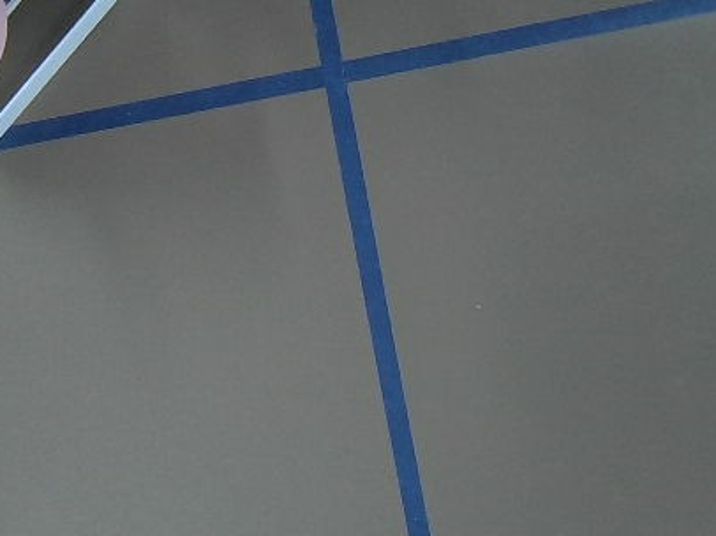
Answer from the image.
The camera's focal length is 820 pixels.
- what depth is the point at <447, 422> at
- 0.376m
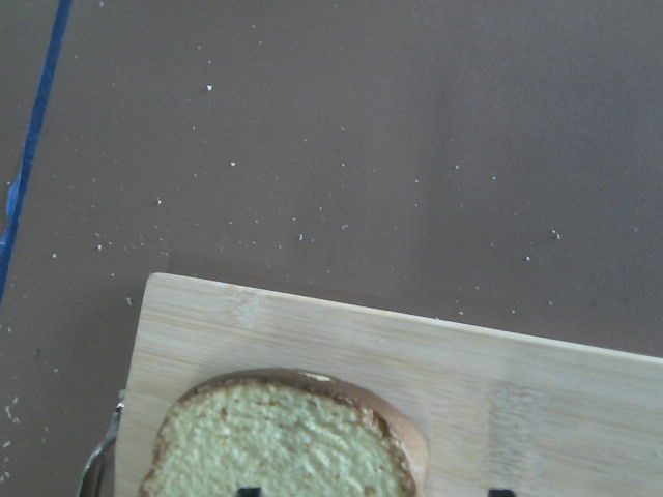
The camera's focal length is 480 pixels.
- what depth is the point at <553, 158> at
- 0.191m
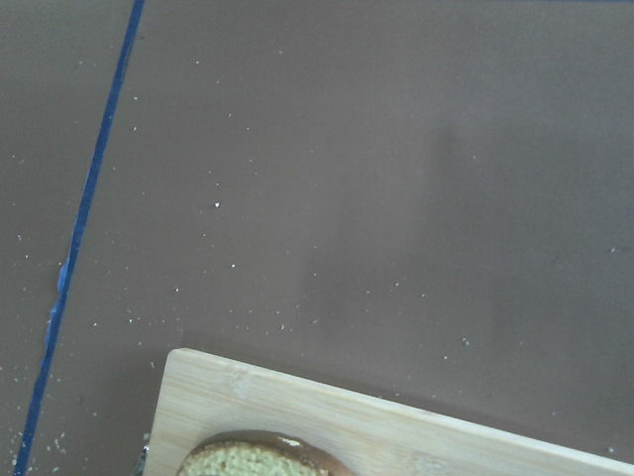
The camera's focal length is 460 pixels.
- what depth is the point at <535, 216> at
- 0.245m
